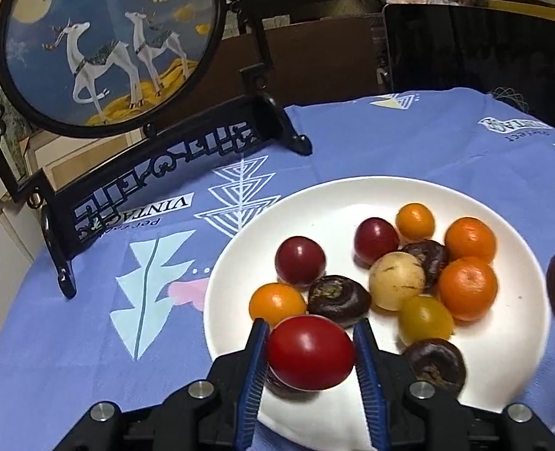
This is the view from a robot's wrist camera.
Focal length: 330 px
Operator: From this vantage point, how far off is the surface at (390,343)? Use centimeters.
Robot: about 20.4 cm
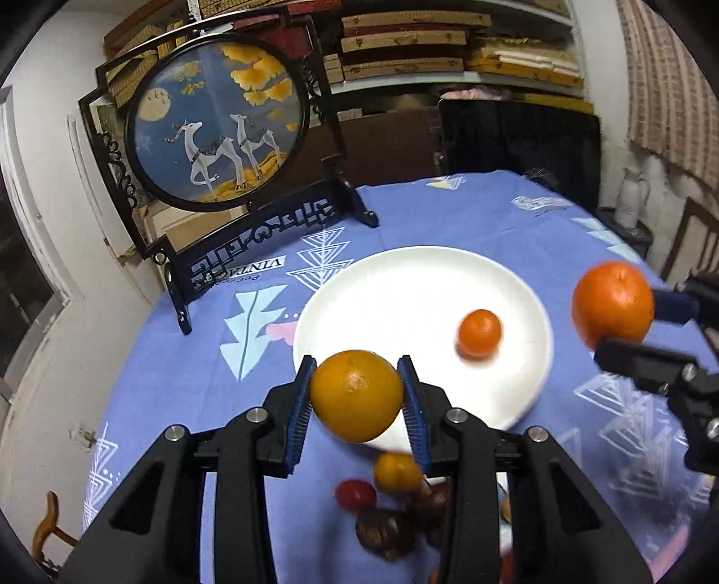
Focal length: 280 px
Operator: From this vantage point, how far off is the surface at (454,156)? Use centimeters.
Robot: about 100.9 cm
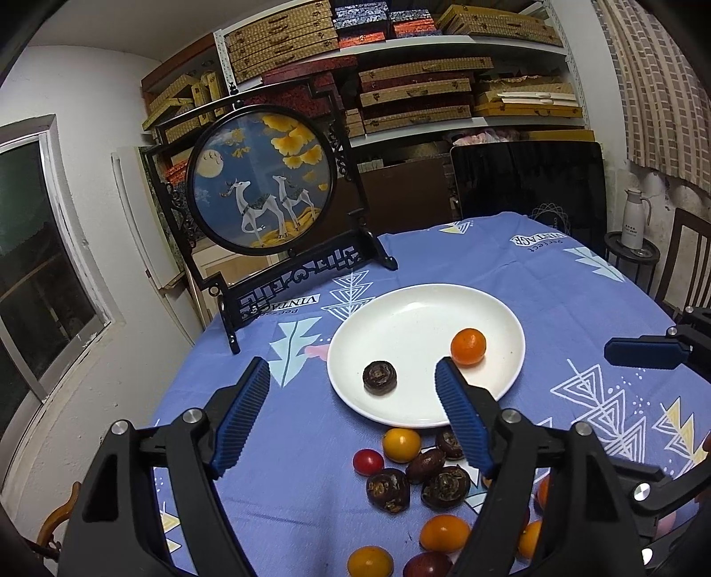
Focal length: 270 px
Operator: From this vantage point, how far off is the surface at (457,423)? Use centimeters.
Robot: about 8.6 cm
